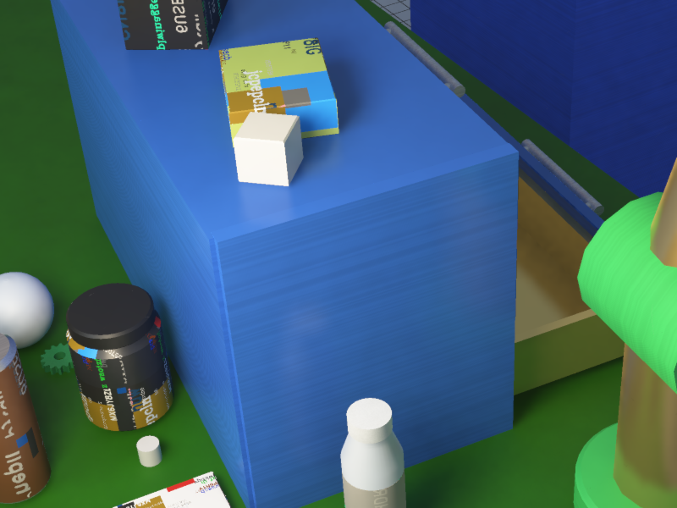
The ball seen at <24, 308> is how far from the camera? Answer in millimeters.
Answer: 1094 millimeters.
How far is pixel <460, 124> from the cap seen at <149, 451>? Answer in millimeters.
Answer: 349 millimeters.
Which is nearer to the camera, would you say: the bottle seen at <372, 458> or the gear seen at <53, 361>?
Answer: The bottle.
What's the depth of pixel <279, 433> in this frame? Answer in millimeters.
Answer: 915 millimeters.
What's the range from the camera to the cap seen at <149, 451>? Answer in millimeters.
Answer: 998 millimeters.
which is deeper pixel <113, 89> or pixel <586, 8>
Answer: Pixel <586, 8>.
